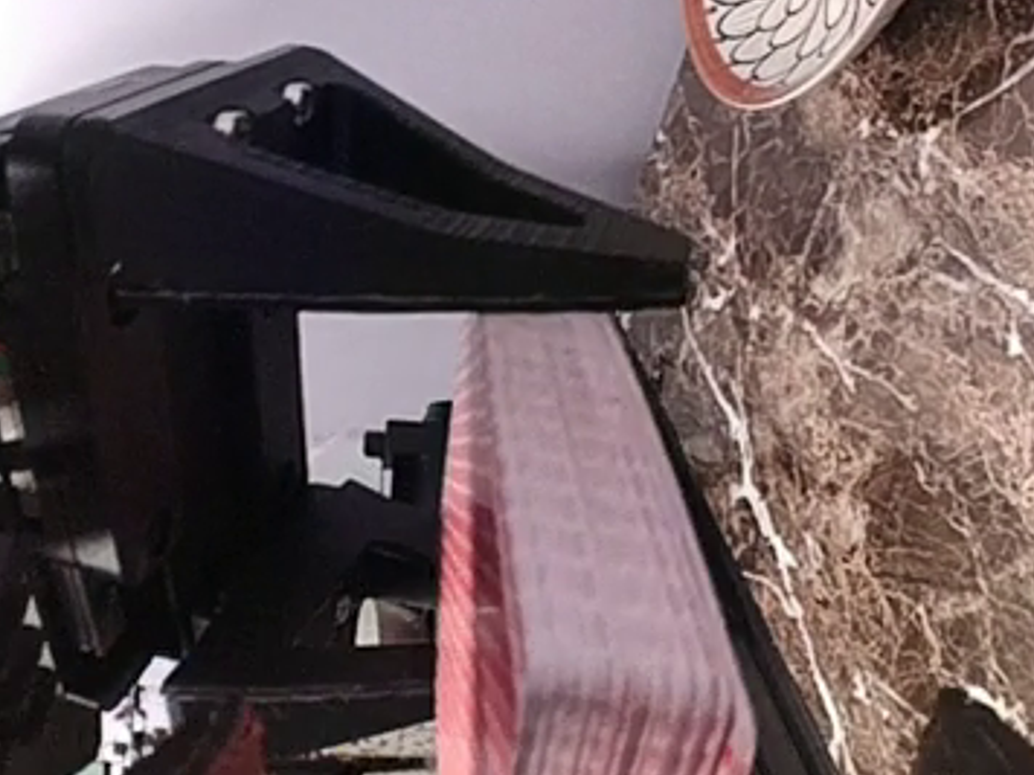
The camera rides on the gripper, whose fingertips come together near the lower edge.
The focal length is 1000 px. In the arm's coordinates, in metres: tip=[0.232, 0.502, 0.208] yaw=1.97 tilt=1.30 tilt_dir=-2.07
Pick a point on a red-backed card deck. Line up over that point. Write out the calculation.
Red-backed card deck: pixel (593, 709)
Spot straight below the gripper: (592, 764)
Error right in the image ≈ 0.026 m
Error up in the image ≈ 0.006 m
Image right, in the arm's axes = (cos(yaw), sin(yaw)) = (cos(1.97), sin(1.97)) = (-0.389, 0.921)
Image up, in the arm's axes = (-sin(yaw), cos(yaw)) = (-0.921, -0.389)
Move = error right * image right + error up * image up = 0.026 * (-0.389, 0.921) + 0.006 * (-0.921, -0.389) = (-0.016, 0.022) m
Goal = tip + move = (0.232, 0.502) + (-0.016, 0.022) = (0.216, 0.524) m
Distance to move = sqrt((-0.016)^2 + 0.022^2) = 0.027 m
Already lined up (within 0.02 m)? 0.027 >= 0.02, so no
